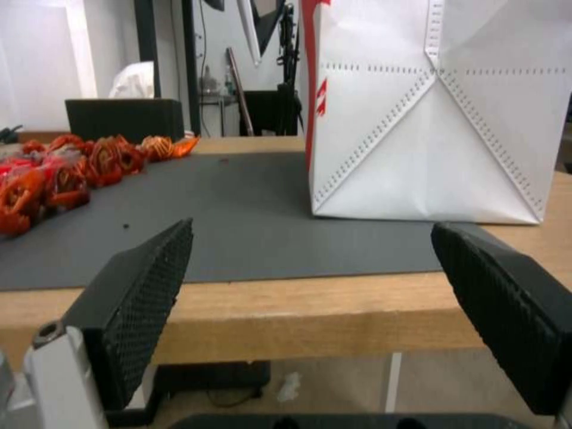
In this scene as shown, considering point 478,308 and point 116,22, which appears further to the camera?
point 116,22

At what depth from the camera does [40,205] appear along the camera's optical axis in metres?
0.264

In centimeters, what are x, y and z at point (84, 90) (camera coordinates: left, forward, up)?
(51.1, 72.0, 23.5)

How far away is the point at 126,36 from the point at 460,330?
1040mm

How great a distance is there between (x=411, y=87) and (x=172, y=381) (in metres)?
1.193

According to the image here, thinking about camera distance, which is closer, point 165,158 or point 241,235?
point 241,235

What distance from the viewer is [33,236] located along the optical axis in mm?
238

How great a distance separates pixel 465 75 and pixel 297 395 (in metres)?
1.104

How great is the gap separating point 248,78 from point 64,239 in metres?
2.715

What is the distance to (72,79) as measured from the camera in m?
0.701

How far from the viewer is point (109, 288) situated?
0.253 feet

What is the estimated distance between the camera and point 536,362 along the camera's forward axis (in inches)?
2.79

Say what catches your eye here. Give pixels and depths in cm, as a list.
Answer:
- shells (78,164): 32.7 cm
- bag (429,120): 23.4 cm
- dark box (124,118): 66.7 cm

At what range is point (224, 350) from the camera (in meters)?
0.154

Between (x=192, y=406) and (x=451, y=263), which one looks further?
(x=192, y=406)

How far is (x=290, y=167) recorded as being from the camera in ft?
1.451

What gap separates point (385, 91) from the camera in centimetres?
23.2

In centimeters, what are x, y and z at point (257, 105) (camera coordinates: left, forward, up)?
(28.0, 276.2, 78.6)
